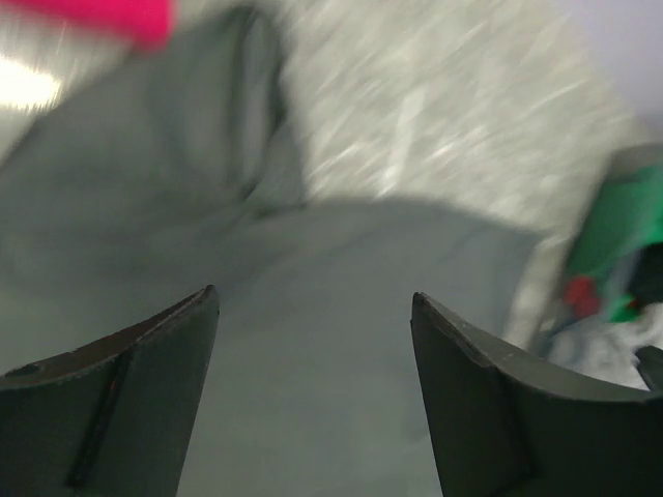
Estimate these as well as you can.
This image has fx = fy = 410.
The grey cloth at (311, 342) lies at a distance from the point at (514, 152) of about 0.317 m.
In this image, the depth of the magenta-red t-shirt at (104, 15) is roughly 0.199 m.
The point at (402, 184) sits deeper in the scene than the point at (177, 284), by 0.096 m.
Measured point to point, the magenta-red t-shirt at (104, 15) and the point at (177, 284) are 0.163 m apart.
